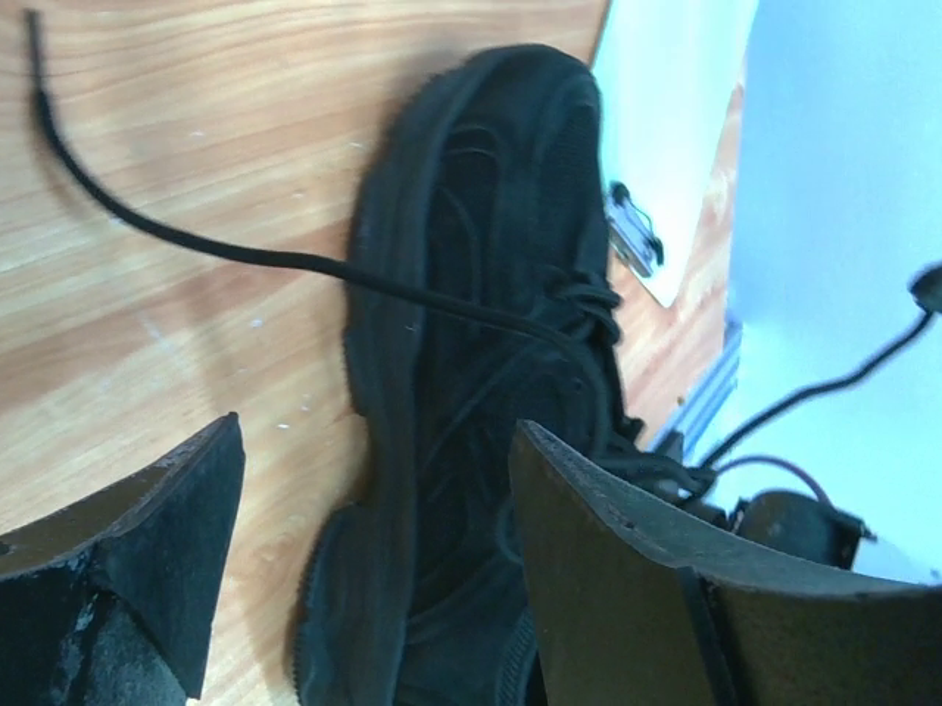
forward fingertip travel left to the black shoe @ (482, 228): 8.4 centimetres
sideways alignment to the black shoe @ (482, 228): Right by 3.4 centimetres
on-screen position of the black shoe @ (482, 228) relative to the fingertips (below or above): Above
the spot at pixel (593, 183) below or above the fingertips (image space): Above
